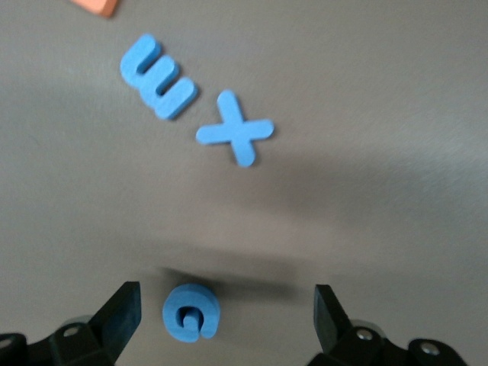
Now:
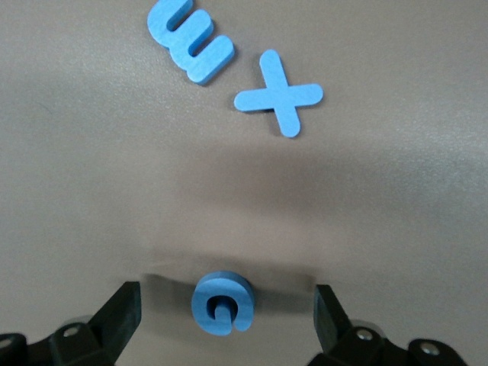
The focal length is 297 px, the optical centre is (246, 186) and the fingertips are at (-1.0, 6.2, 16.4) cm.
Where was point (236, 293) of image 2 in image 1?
[202, 304]
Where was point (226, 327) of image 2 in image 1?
[193, 335]
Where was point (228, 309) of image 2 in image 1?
[195, 318]
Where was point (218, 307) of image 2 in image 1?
[186, 316]
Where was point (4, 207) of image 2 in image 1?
out of view
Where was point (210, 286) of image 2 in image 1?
[179, 297]
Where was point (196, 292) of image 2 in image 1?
[166, 302]
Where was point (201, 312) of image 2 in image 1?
[171, 321]
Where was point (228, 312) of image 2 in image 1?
[195, 321]
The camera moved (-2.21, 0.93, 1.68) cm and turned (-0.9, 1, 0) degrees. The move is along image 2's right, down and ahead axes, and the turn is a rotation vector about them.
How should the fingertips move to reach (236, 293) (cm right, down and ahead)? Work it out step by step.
In image 1: (202, 304)
Lens distortion: small
Corrected for the turn = (202, 304) rotated by (0.9, -1, 0) degrees = (197, 299)
Shift in x = 197 - 236 = -39 px
Pixels from centre = 197 - 246 = -49 px
Depth = (focal length * move right - pixels from centre * move ahead) / shift = (297 * (-2.21) - (-49) * 1.68) / (-39) = (-656.37 - (-82.32)) / (-39) = -574.05 / (-39) = 14.7 cm
Right of the camera = (x - centre x) * depth / focal length = (236 - 246) * 14.7 / 297 = -0.5 cm
Down from the camera = (y - centre y) * depth / focal length = (293 - 186) * 14.7 / 297 = 5.3 cm
Offset = (right, down, depth) - fingertips = (-0.5, 5.3, 14.7) - (-1.0, 6.2, 16.4) = (0.5, -0.9, -1.7) cm
Between the fingers? maybe
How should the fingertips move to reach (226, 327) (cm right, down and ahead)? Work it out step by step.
In image 1: (193, 335)
Lens distortion: small
Corrected for the turn = (193, 335) rotated by (0.9, -1, 0) degrees = (188, 330)
Shift in x = 188 - 226 = -38 px
Pixels from centre = 188 - 246 = -58 px
Depth = (focal length * move right - pixels from centre * move ahead) / shift = (297 * (-2.21) - (-58) * 1.68) / (-38) = (-656.37 - (-97.44)) / (-38) = -558.93 / (-38) = 14.7 cm
Right of the camera = (x - centre x) * depth / focal length = (226 - 246) * 14.7 / 297 = -1.0 cm
Down from the camera = (y - centre y) * depth / focal length = (327 - 186) * 14.7 / 297 = 7.0 cm
Offset = (right, down, depth) - fingertips = (-1.0, 7.0, 14.7) - (-1.0, 6.2, 16.4) = (0.0, 0.8, -1.7) cm
Between the fingers? yes
